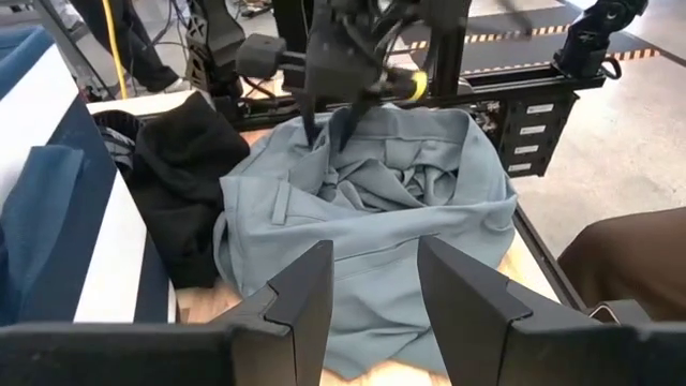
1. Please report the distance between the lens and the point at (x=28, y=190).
approx. 147 mm
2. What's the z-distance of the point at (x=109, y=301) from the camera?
approx. 209 mm
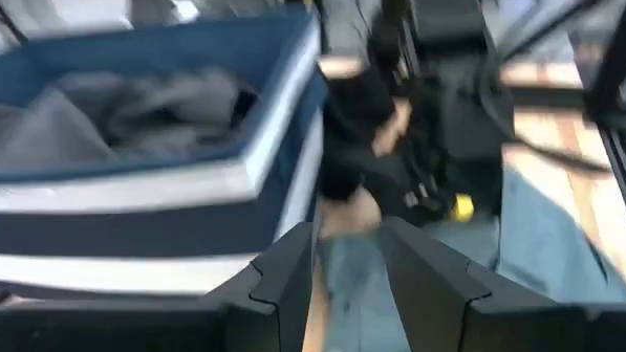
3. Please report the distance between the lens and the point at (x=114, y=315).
approx. 35 mm
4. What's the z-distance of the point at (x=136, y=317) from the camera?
approx. 35 mm
